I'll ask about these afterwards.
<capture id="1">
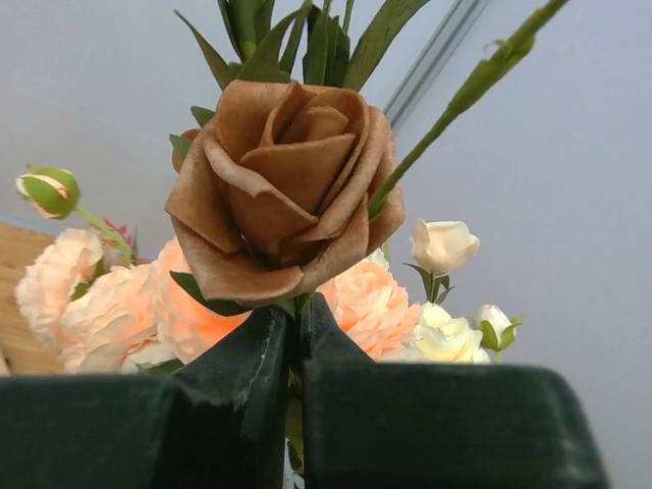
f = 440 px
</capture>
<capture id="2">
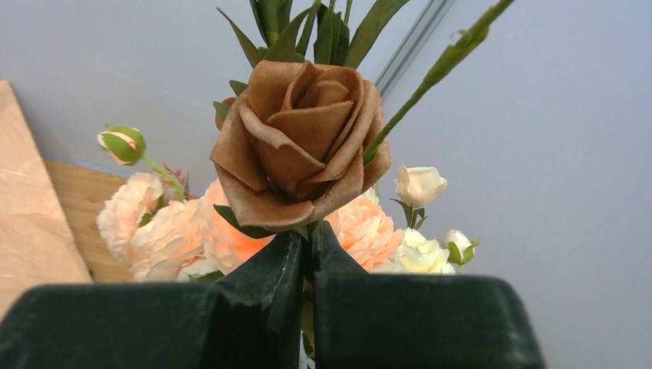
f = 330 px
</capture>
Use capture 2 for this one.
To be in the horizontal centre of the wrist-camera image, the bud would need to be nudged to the right.
